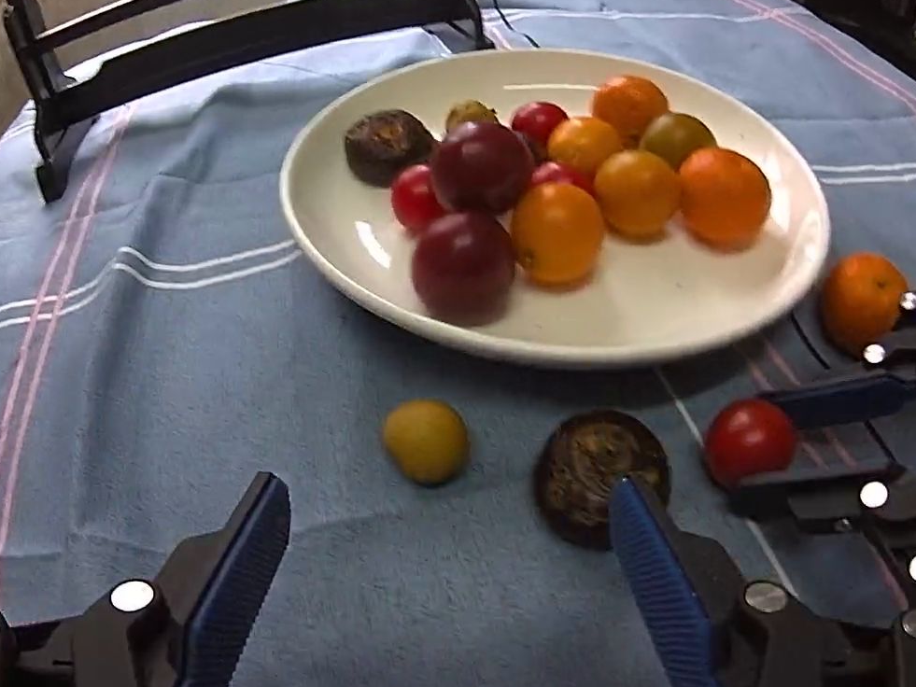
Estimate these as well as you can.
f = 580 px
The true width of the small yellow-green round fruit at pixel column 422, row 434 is 2.4 centimeters.
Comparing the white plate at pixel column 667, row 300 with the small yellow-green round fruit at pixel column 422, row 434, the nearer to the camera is the small yellow-green round fruit.
